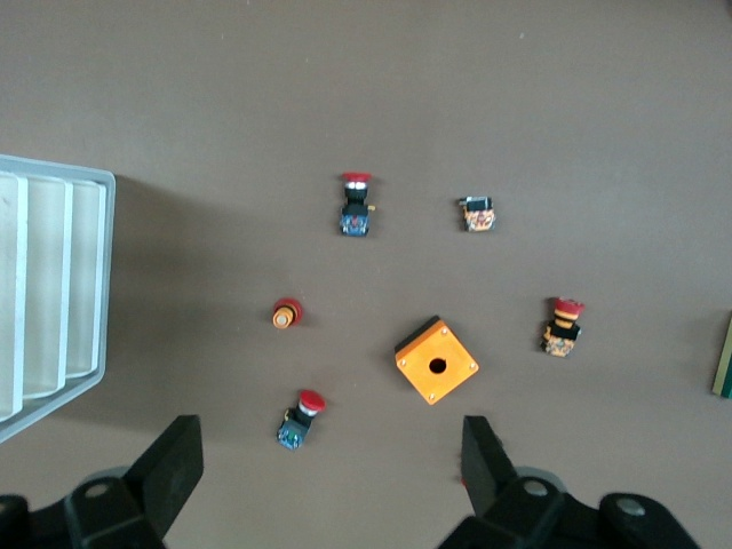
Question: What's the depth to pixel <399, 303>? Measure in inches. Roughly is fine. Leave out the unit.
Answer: 24

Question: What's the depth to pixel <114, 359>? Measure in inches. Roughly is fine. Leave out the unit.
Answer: 24

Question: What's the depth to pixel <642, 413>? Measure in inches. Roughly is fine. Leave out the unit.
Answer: 25

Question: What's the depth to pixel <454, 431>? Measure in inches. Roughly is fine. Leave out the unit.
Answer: 25

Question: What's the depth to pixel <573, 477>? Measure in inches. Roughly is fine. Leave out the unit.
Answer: 25

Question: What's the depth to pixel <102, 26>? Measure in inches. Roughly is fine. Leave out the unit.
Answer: 22

